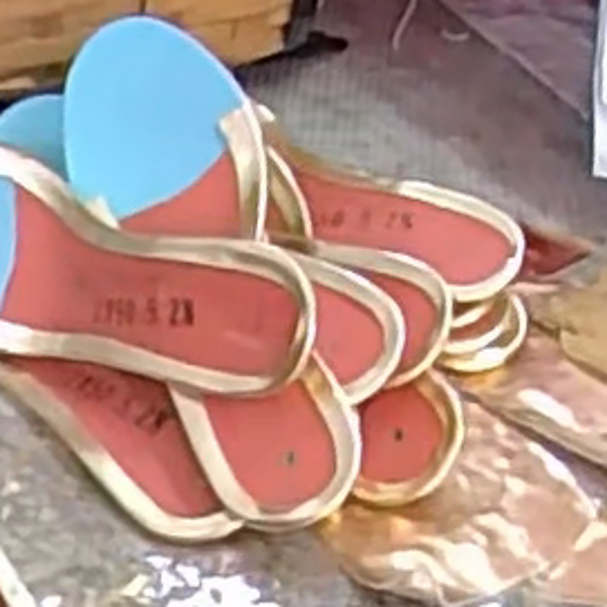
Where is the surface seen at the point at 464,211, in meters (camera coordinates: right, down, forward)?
(0.062, -0.036, 0.549)

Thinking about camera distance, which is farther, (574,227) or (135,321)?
(574,227)

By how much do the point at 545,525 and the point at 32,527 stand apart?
0.167 m

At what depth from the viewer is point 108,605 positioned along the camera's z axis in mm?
442

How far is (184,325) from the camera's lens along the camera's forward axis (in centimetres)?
47.4

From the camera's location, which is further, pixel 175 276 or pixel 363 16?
pixel 363 16

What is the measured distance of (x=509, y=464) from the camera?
48.7cm

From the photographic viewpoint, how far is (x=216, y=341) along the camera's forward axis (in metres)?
0.467

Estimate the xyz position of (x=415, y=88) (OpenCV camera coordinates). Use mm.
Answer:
(58, -112, 741)

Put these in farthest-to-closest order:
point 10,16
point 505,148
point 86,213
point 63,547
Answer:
point 505,148 → point 10,16 → point 86,213 → point 63,547

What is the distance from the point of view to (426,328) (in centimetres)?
47.8

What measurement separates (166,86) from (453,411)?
16.0cm

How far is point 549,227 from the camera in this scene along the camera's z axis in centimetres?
60.6

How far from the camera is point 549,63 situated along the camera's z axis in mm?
728

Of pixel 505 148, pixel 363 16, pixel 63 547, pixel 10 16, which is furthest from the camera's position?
pixel 363 16

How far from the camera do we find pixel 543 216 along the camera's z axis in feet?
2.019

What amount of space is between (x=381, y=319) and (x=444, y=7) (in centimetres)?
37.0

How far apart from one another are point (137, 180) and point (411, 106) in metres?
0.232

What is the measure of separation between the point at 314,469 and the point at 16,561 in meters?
0.098

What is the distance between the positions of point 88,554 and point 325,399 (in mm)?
89

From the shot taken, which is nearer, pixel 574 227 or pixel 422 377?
pixel 422 377

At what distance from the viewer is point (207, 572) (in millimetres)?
456

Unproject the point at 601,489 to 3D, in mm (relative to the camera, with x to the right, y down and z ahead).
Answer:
(100, 62, 473)
